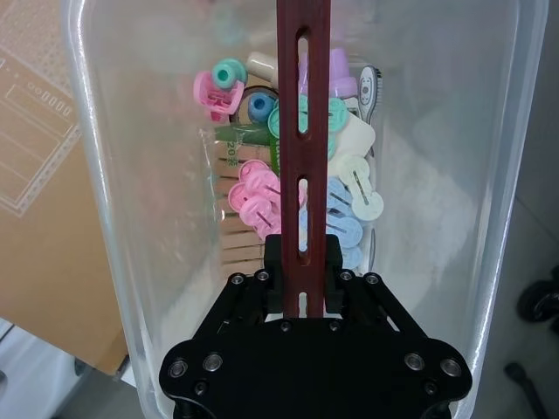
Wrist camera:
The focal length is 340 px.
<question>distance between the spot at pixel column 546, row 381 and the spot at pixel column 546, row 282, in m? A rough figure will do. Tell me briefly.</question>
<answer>Looks like 0.5 m.</answer>
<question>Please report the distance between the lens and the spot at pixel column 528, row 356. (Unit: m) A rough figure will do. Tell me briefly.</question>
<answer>Approximately 1.4 m.</answer>
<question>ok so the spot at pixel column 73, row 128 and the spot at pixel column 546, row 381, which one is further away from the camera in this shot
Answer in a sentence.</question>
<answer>The spot at pixel column 546, row 381, it's more distant.</answer>
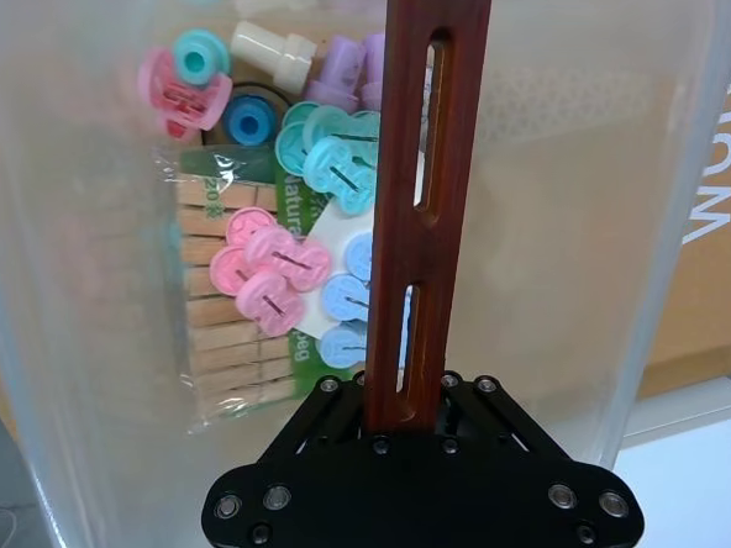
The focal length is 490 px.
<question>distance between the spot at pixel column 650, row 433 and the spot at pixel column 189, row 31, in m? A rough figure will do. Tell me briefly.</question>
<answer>Looks like 0.4 m.</answer>
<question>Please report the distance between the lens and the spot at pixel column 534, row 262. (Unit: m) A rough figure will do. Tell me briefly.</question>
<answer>Approximately 0.3 m.</answer>
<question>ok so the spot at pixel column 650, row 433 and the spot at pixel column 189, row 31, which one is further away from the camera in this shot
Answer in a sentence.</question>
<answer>The spot at pixel column 650, row 433, it's more distant.</answer>
